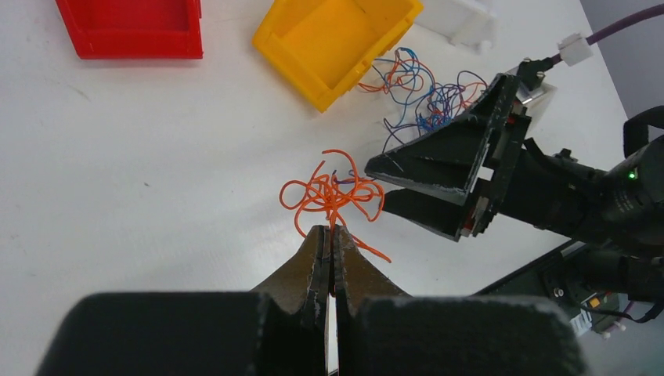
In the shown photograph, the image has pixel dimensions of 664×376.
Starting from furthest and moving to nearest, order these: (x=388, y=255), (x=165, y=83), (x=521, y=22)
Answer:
(x=521, y=22) > (x=388, y=255) > (x=165, y=83)

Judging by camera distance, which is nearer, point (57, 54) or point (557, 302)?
point (57, 54)

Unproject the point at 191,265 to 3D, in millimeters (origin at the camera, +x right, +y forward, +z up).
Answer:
(-156, 372, -79)

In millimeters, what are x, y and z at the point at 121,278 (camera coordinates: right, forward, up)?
(-221, 351, -89)

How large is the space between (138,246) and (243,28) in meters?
0.291

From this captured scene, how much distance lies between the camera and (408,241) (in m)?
0.453

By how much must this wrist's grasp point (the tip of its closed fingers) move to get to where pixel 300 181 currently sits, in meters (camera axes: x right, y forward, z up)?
(-0.039, 0.269, 0.033)

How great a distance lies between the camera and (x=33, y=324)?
1.066 ft

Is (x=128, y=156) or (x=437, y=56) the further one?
(x=437, y=56)

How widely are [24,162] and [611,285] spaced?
75.3 cm

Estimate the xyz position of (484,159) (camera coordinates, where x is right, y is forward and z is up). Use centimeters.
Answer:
(11.9, 26.4, 2.7)

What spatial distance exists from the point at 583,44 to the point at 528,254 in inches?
13.23

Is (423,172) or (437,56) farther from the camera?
(437,56)

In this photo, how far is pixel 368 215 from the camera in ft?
1.400

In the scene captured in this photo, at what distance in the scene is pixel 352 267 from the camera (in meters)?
0.094

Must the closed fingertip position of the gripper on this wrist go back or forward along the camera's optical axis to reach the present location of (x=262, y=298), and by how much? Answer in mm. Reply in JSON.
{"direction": "back", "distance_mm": 115}

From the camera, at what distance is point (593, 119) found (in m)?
0.597

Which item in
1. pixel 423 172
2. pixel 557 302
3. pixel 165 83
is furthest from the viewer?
pixel 557 302

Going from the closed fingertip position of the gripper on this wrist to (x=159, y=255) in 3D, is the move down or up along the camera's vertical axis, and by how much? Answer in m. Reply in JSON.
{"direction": "down", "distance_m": 0.049}

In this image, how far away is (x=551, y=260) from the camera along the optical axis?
1.705 ft

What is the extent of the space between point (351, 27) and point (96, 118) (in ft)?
1.111

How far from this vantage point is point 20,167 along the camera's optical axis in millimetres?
339

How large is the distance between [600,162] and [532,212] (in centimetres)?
45.8

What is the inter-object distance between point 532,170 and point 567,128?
0.412 m

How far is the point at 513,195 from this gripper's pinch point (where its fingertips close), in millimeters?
184

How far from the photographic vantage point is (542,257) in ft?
1.708

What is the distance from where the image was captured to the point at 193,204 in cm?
38.2
